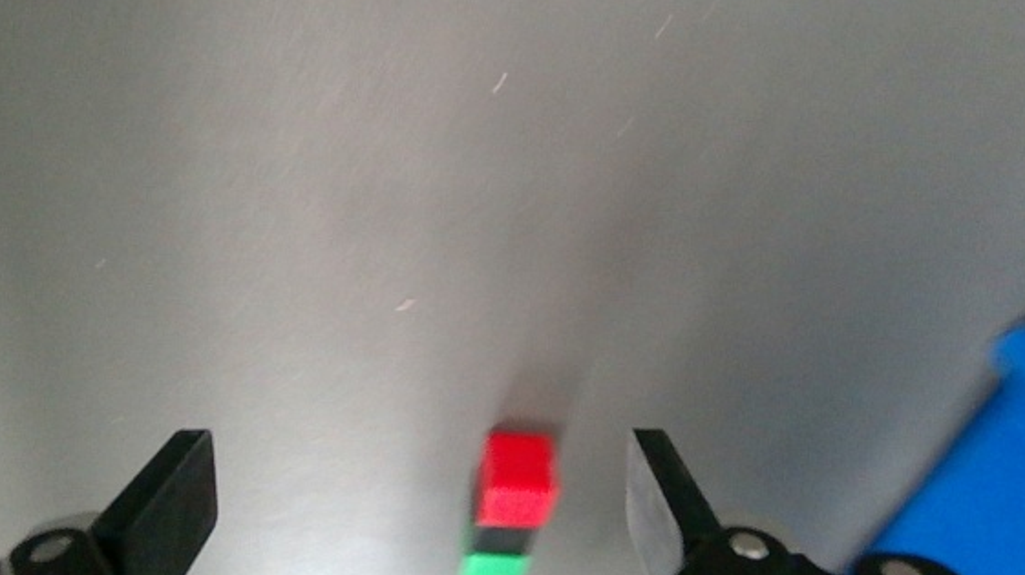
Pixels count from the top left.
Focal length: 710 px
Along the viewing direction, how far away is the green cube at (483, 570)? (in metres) 0.431 m.
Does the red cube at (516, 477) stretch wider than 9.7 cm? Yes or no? No.
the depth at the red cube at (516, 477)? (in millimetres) Around 373 mm.
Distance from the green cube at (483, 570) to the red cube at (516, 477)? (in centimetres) Somewhere around 10.0 cm.
